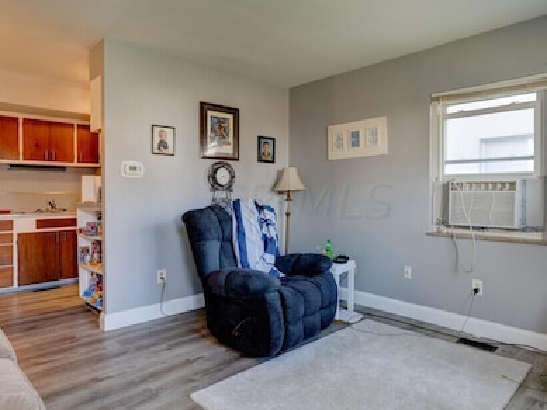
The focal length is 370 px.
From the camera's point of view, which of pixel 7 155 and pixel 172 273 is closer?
pixel 172 273

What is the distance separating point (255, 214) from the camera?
11.2 ft

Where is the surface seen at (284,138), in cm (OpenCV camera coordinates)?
(15, -80, 446)

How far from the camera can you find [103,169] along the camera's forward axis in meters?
3.19

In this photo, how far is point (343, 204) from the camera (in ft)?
12.7

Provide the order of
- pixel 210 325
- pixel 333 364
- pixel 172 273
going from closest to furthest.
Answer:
1. pixel 333 364
2. pixel 210 325
3. pixel 172 273

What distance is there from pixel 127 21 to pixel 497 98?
2.89m

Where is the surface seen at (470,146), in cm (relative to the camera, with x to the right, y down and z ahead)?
(165, -49, 299)

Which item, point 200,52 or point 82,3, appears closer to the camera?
point 82,3

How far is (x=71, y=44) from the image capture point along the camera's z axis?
3285 millimetres

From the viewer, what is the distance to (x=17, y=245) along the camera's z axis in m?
4.49

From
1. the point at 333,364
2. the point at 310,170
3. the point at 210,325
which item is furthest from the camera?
the point at 310,170

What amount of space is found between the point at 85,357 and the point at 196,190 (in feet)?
5.50

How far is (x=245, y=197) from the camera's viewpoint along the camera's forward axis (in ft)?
13.5

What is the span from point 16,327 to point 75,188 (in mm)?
2530

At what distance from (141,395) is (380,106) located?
302 cm

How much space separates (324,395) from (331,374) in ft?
0.82

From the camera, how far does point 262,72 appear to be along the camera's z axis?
3916 millimetres

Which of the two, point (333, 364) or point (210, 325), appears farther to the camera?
point (210, 325)

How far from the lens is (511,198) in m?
2.70

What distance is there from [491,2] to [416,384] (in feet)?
8.15

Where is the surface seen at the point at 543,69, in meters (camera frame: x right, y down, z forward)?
(1.94, -0.97, 2.52)

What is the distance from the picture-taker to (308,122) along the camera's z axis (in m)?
4.26
